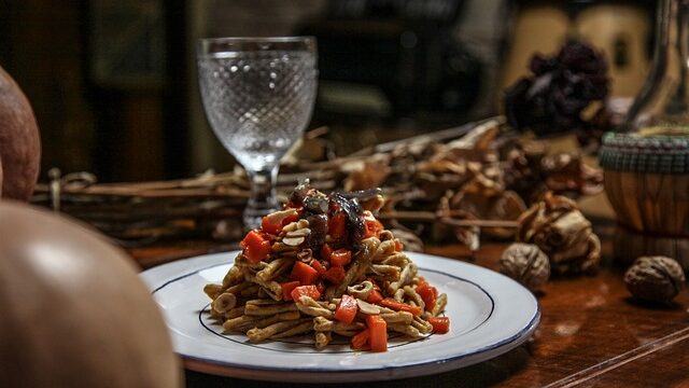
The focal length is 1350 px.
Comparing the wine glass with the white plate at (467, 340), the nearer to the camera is the white plate.
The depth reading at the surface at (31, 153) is 101.4 centimeters.
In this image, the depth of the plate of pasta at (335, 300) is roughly 85.6 centimeters.
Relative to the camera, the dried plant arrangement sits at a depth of 126.2 centimeters.
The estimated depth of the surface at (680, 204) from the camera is 106.8 centimeters.
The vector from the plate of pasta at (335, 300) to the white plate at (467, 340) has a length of 9.5 centimeters.
